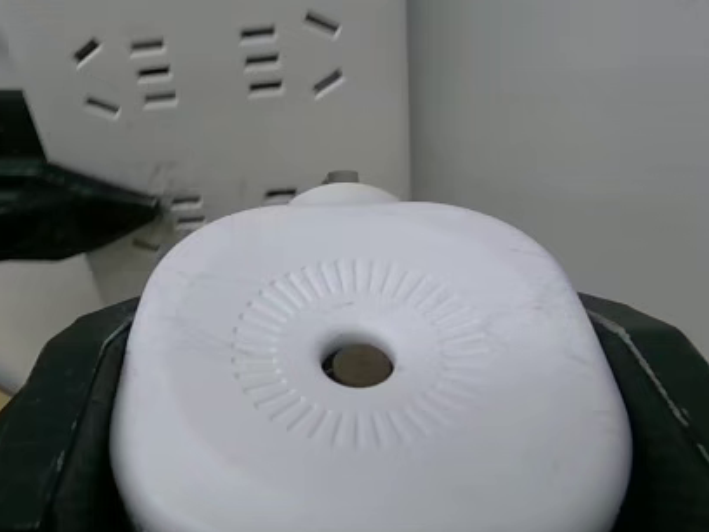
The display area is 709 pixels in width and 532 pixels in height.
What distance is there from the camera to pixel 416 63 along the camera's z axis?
0.573ft

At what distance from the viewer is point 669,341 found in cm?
7.8

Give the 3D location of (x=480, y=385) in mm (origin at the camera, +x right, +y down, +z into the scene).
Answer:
(13, 13, 74)

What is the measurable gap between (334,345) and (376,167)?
11.0cm

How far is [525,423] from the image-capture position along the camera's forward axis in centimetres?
7.1

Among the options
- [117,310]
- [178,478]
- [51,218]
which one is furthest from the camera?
[51,218]

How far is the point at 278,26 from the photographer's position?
0.156 meters

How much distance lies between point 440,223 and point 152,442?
4.7 centimetres

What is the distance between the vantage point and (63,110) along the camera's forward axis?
0.162 metres

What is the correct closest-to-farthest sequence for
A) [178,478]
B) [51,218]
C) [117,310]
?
[178,478]
[117,310]
[51,218]

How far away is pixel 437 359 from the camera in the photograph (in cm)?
7.7

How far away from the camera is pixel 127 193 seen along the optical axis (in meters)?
0.174

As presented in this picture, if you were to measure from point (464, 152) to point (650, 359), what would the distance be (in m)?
0.117

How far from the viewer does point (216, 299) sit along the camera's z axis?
8.1 cm

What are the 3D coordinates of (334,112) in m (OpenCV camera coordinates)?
(-0.005, -0.039, 0.172)

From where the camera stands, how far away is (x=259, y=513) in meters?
0.062

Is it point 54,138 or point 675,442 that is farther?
point 54,138

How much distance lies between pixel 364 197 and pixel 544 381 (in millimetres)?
41

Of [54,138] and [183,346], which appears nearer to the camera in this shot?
[183,346]

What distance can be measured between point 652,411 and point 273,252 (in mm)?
46

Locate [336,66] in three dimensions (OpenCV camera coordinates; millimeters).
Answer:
(-5, -48, 164)

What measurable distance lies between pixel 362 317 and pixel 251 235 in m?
0.019
